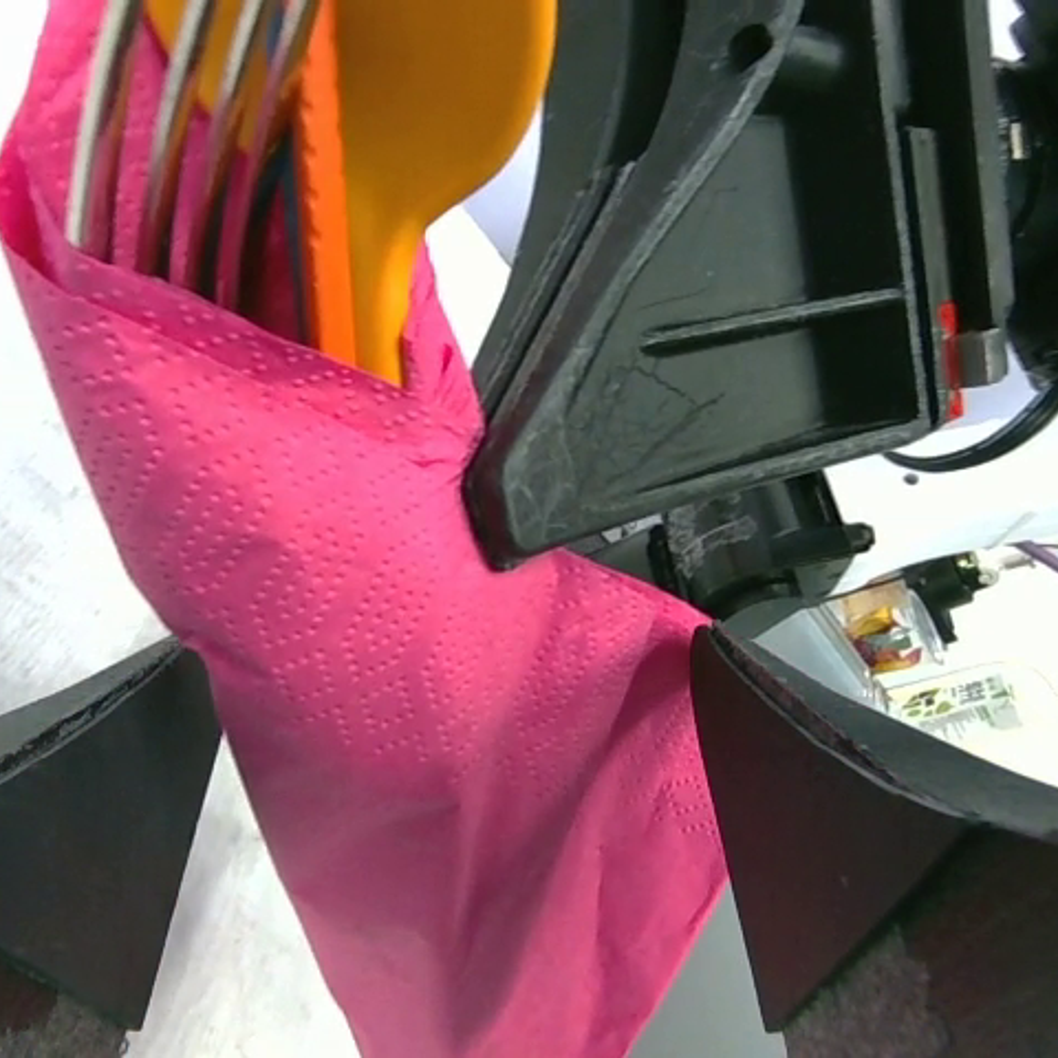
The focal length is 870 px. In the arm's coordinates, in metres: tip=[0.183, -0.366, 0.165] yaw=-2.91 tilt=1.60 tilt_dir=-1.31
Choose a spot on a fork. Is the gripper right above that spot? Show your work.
Fork: at (223, 219)
Where the gripper would land: (462, 638)
Error right in the image ~ -0.075 m
Error up in the image ~ -0.007 m, ignoring height (the point only appears above the landing spot because of the viewpoint)
Image right, in the arm's axes = (cos(yaw), sin(yaw)) = (cos(-2.91), sin(-2.91)) = (-0.973, -0.230)
Image up, in the arm's axes = (-sin(yaw), cos(yaw)) = (0.230, -0.973)
Move = error right * image right + error up * image up = -0.075 * (-0.973, -0.230) + (-0.007) * (0.230, -0.973) = (0.071, 0.024) m
Goal = tip + move = (0.183, -0.366) + (0.071, 0.024) = (0.254, -0.342) m
Distance to move = sqrt(0.071**2 + 0.024**2) = 0.075 m
Lined up (within 0.02 m)? 0.075 >= 0.02, so no
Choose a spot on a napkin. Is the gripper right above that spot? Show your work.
Napkin: at (463, 739)
Where the gripper would land: (462, 638)
Error right in the image ~ -0.015 m
Error up in the image ~ -0.031 m
Image right, in the arm's axes = (cos(yaw), sin(yaw)) = (cos(-2.91), sin(-2.91)) = (-0.973, -0.230)
Image up, in the arm's axes = (-sin(yaw), cos(yaw)) = (0.230, -0.973)
Move = error right * image right + error up * image up = -0.015 * (-0.973, -0.230) + (-0.031) * (0.230, -0.973) = (0.007, 0.034) m
Goal = tip + move = (0.183, -0.366) + (0.007, 0.034) = (0.190, -0.332) m
Distance to move = sqrt(0.007**2 + 0.034**2) = 0.035 m
Lined up (within 0.02 m)? 0.035 >= 0.02, so no
